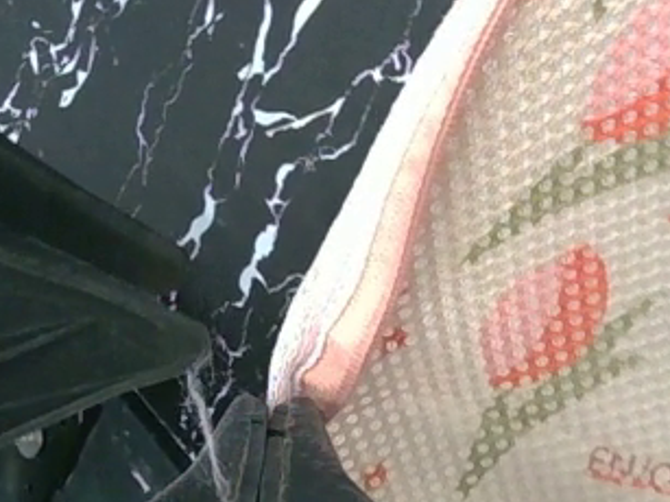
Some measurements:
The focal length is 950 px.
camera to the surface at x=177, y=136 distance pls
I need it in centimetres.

38.5 centimetres

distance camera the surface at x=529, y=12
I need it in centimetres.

17.6 centimetres

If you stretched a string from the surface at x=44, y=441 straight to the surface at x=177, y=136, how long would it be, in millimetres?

153 millimetres

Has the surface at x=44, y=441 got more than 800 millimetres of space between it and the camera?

No

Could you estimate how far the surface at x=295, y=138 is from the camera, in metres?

0.348 metres

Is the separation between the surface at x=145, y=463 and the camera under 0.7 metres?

Yes

